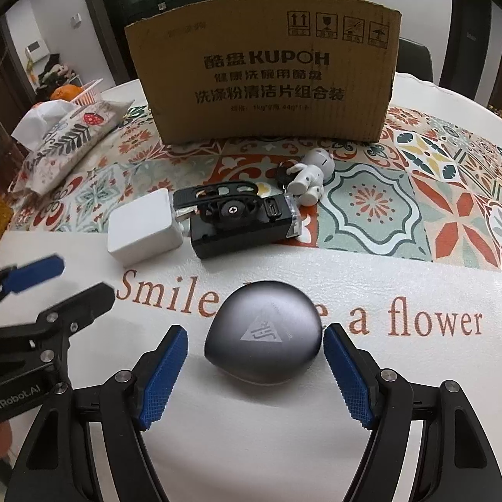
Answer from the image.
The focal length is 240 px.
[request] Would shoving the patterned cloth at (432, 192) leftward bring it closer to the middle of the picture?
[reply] yes
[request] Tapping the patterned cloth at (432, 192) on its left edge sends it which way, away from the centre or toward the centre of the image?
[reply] away from the centre
